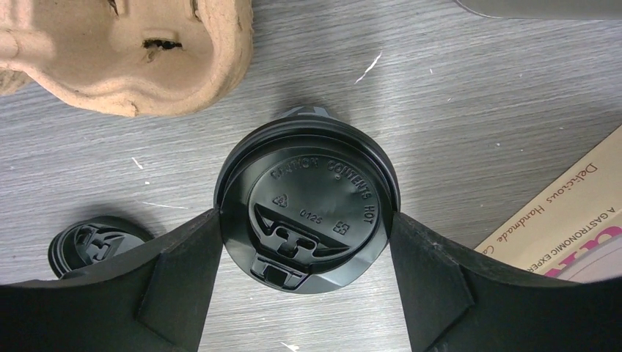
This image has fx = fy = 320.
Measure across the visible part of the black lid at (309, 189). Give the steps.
Physical size ≈ 8.4 cm
Opposite edges: (276, 288), (334, 119)
Size in the image = √((334 - 276)² + (288 - 119)²) = 179 px
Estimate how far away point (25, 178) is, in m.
0.25
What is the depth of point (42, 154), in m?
0.24
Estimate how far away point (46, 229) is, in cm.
27.4
